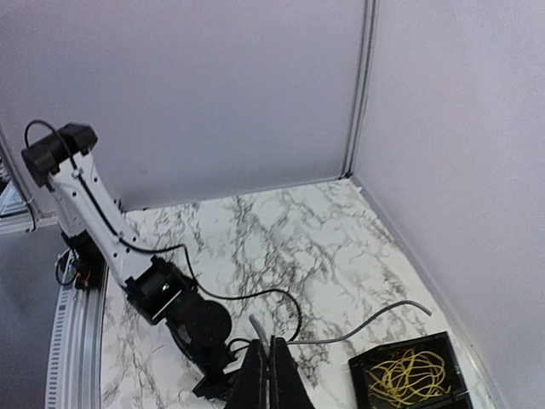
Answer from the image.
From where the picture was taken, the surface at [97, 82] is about sixty centimetres away.
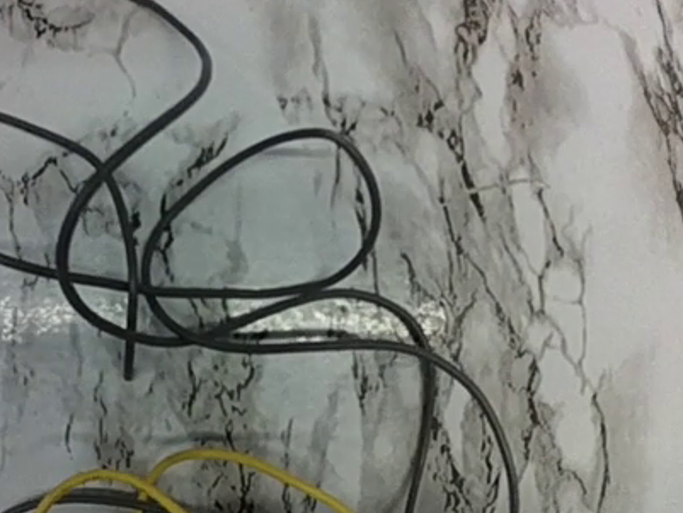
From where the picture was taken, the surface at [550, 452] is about thirteen centimetres away.
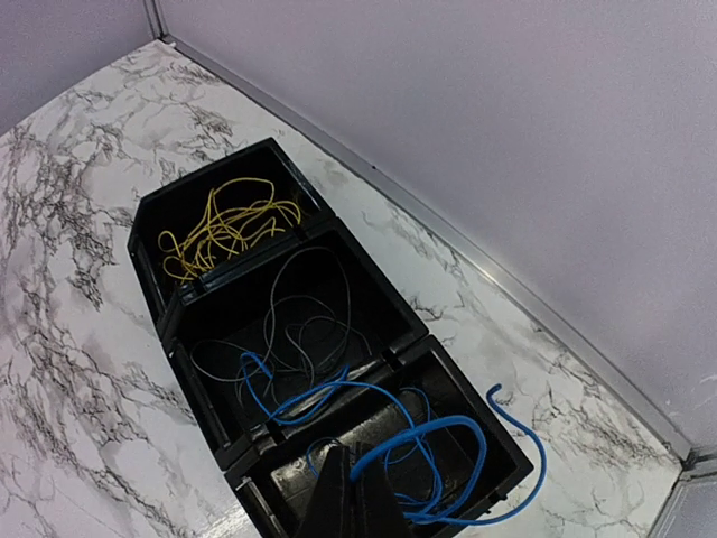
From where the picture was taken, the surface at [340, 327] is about thirty-four centimetres away.
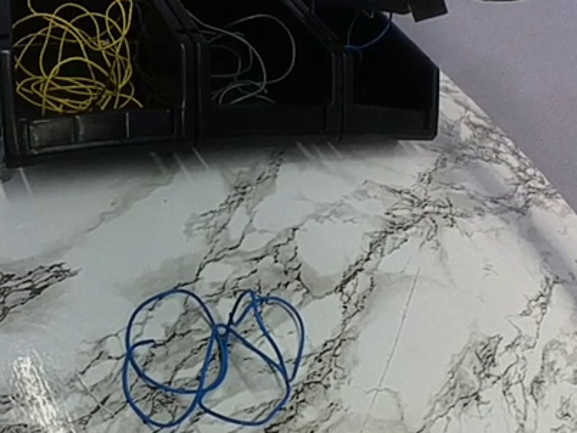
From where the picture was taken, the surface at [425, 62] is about forty-two centimetres away.
